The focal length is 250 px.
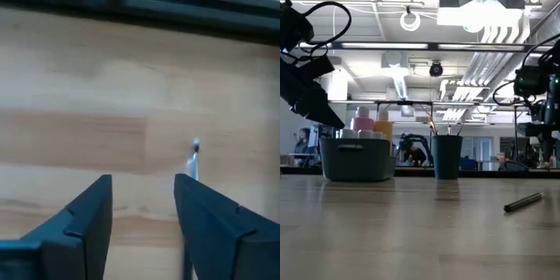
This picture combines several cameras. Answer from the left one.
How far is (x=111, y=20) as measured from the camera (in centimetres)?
16.1

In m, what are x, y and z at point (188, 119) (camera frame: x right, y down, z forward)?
(0.031, -0.013, 0.167)

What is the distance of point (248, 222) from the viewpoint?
0.066 meters

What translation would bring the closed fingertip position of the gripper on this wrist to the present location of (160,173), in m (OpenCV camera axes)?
(0.009, 0.003, 0.051)

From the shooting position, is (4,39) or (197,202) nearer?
(197,202)

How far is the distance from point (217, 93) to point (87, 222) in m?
0.136

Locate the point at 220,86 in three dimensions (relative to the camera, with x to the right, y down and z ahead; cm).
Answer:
(5.3, -3.6, 17.2)

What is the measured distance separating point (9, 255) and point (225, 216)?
0.055m

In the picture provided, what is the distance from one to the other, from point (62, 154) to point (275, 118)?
14.4cm

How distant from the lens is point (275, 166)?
176 millimetres

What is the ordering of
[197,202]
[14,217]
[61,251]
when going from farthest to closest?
1. [14,217]
2. [197,202]
3. [61,251]

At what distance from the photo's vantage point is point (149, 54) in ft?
0.540

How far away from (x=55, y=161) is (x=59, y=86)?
0.150ft

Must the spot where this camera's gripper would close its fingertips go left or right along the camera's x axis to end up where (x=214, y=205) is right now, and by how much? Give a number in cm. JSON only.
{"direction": "right", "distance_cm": 1.8}

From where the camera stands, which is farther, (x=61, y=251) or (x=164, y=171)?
(x=164, y=171)

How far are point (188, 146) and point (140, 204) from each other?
0.158 feet

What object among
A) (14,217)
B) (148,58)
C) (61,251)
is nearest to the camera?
(61,251)

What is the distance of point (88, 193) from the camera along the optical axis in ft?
0.275

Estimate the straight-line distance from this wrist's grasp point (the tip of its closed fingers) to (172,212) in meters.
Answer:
0.060

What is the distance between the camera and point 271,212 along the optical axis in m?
0.173

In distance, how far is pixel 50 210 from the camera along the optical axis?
0.483ft

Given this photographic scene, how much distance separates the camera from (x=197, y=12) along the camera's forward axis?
6.25 inches

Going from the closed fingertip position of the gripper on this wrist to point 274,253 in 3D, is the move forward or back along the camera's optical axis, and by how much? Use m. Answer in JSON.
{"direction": "back", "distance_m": 0.061}

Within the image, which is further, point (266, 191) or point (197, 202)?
point (266, 191)

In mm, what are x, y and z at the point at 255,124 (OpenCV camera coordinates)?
(78, -10, 175)

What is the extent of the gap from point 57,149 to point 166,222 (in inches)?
3.20

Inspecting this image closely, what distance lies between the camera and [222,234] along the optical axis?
6.8cm
